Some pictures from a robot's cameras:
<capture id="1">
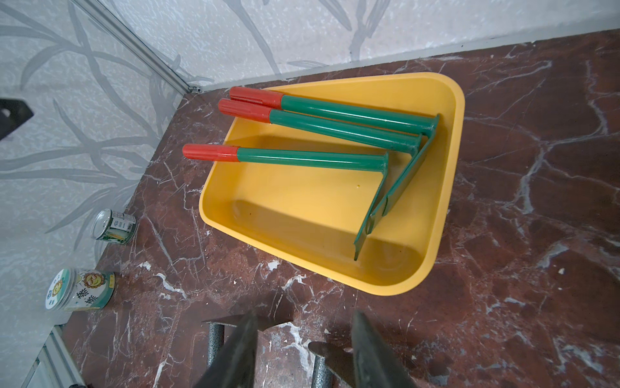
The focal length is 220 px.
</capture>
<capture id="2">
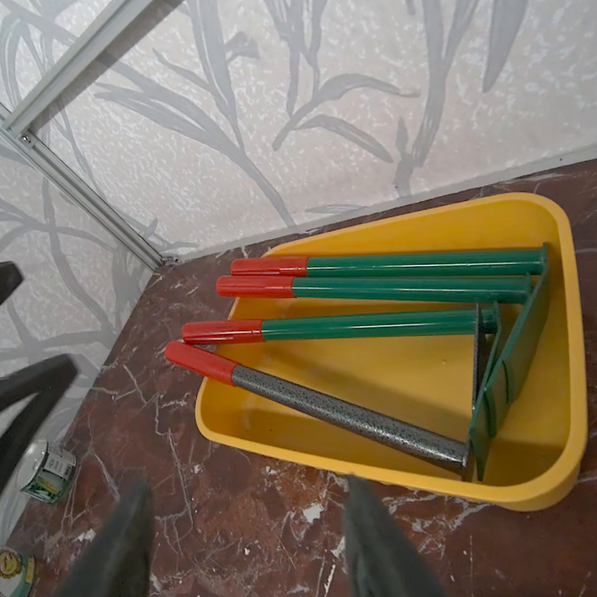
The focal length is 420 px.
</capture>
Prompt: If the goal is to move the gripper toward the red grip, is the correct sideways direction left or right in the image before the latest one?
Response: Left.

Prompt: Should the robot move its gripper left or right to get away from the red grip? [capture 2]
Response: Right.

